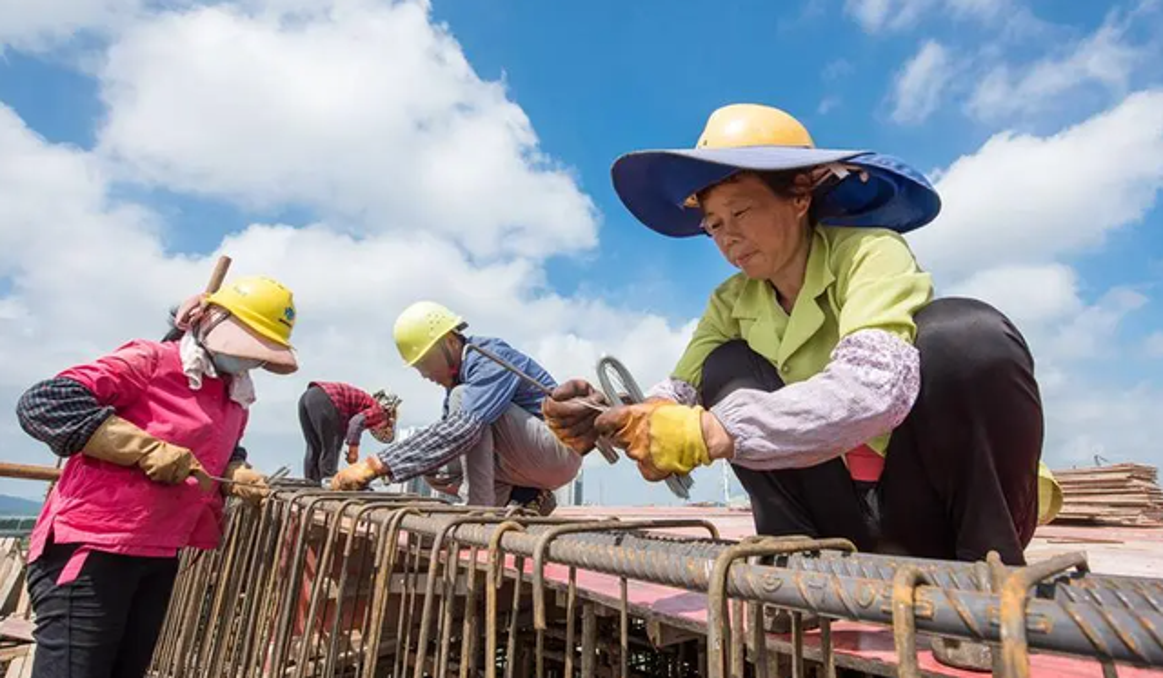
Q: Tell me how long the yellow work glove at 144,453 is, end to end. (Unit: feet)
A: It's about 1.1 ft long.
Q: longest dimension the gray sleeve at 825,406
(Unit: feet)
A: I'd put the gray sleeve at 825,406 at 1.0 ft.
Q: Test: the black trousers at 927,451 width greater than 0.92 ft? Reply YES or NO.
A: YES
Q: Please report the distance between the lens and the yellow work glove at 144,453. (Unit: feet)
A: Maybe 6.5 ft.
